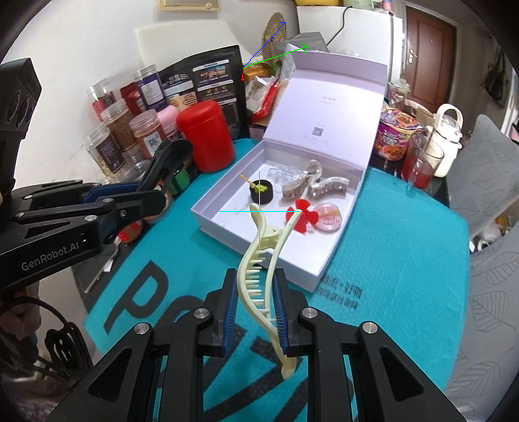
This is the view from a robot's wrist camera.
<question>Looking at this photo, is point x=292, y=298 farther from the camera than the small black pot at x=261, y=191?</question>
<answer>no</answer>
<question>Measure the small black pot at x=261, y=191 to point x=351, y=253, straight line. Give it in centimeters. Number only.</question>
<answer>18.6</answer>
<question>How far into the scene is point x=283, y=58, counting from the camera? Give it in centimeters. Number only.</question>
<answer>47.7</answer>
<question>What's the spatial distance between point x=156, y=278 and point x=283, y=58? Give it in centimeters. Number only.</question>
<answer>69.2</answer>
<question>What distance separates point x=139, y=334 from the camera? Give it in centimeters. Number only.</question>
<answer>5.8</answer>
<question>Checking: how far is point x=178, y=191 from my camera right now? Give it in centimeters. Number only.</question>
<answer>42.6</answer>
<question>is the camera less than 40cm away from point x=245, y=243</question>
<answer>yes</answer>
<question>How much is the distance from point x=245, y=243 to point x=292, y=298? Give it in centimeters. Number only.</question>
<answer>18.6</answer>
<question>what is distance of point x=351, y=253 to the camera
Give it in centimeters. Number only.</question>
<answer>28.5</answer>
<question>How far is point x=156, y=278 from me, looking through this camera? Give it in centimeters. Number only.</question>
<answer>30.8</answer>
